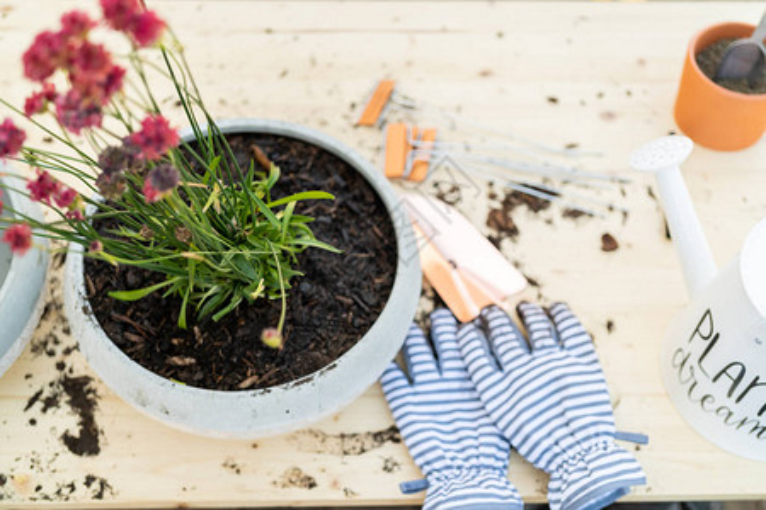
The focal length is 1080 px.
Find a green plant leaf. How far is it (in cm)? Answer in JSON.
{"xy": [302, 198], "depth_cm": 95.8}
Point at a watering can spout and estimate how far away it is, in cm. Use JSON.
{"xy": [678, 206], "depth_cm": 101.7}
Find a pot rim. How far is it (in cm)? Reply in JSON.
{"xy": [358, 165], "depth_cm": 103.5}
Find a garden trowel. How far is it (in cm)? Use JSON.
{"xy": [460, 259], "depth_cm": 114.6}
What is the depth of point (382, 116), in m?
1.227
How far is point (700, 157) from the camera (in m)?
1.207
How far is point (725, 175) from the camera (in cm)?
119.6
